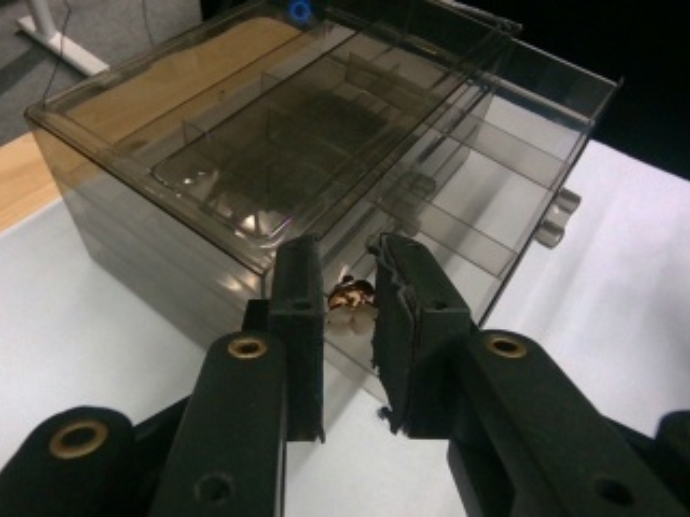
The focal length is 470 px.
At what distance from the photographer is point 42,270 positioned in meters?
0.252

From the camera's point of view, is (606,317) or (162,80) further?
(606,317)

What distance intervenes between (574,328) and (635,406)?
0.049 metres

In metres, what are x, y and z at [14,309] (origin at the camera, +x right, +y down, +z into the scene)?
(-0.178, 0.027, 0.236)

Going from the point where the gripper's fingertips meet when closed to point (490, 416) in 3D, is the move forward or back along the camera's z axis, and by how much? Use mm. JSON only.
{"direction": "back", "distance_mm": 50}

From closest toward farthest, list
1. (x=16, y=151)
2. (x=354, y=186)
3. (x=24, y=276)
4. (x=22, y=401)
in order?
(x=354, y=186)
(x=22, y=401)
(x=24, y=276)
(x=16, y=151)

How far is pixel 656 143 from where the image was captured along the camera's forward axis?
0.607 meters

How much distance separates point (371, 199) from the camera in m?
0.207

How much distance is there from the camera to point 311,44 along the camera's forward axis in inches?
12.73

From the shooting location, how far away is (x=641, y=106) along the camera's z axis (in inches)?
23.48

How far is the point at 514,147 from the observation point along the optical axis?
0.250 metres

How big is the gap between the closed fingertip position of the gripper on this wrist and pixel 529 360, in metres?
0.052

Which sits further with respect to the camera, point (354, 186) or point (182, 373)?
point (182, 373)

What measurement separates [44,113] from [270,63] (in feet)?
0.510

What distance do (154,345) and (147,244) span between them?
7.1 cm

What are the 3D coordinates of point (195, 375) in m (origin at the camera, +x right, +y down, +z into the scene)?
(-0.076, 0.059, 0.231)

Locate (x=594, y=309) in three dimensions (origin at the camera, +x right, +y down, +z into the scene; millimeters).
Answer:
(150, 31, 296)

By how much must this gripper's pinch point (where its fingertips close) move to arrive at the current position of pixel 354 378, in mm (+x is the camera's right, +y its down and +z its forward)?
(5, 54, 130)

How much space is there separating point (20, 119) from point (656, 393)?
1.482 m

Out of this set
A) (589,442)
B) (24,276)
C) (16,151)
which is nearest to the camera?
(589,442)

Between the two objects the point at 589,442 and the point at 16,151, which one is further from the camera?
the point at 16,151

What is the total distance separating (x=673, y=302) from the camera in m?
0.309

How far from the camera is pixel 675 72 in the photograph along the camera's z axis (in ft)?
1.833

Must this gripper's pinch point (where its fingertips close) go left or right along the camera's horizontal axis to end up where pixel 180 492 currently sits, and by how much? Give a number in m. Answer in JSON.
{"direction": "left", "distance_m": 0.016}

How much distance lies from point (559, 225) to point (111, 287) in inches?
9.03

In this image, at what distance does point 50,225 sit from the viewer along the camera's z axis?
0.271 m

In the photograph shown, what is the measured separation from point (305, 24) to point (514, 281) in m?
0.216
